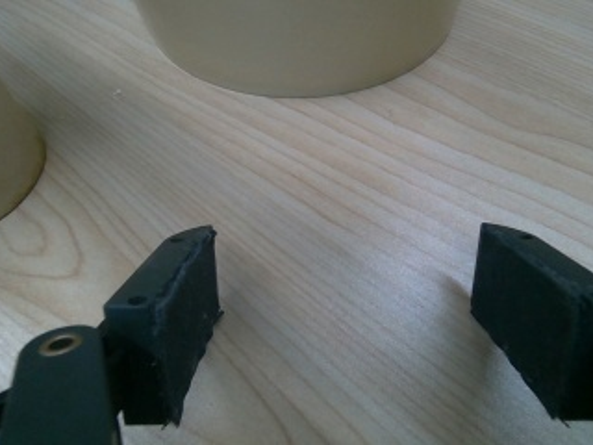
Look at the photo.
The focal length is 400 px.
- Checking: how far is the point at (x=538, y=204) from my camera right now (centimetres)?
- 11.8 centimeters.
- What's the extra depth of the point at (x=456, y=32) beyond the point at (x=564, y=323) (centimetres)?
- 9.7 centimeters.
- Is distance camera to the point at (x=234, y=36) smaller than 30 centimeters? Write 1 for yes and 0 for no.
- 1
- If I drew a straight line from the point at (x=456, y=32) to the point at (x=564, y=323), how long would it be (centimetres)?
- 13.6 centimeters.
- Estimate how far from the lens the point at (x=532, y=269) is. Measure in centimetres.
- 7.0 centimeters.
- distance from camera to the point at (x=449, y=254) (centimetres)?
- 11.1 centimeters.
